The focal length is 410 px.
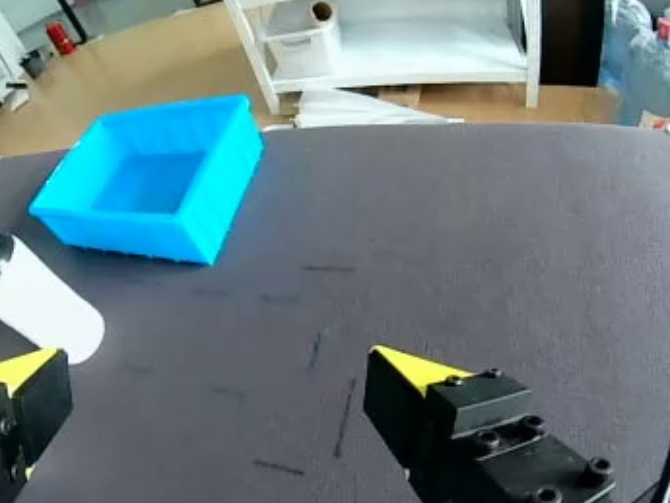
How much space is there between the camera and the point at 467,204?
349mm

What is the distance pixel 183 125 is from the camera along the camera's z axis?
17.00 inches

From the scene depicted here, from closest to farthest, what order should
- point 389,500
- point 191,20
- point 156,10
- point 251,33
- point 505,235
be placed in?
point 389,500, point 505,235, point 251,33, point 191,20, point 156,10

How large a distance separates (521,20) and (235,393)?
181.7 cm

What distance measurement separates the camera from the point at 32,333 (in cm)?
26.4

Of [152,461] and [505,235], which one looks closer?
[152,461]

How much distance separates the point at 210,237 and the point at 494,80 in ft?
4.705

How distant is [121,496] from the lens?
0.791ft

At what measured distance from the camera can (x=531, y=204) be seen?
334 millimetres

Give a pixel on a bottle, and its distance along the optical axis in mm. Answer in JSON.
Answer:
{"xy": [16, 282], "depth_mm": 234}

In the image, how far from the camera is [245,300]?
33.5 centimetres

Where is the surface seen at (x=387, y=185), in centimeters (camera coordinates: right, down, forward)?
(5.0, -6.0, 37.7)

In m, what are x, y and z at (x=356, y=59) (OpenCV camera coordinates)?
(0.118, -0.784, 1.574)

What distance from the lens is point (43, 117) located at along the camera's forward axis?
2.493 m

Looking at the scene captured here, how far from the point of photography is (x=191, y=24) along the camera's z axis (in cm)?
283.1

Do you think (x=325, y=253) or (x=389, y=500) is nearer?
(x=389, y=500)

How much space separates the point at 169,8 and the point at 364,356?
3.906 m

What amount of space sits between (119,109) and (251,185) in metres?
2.350
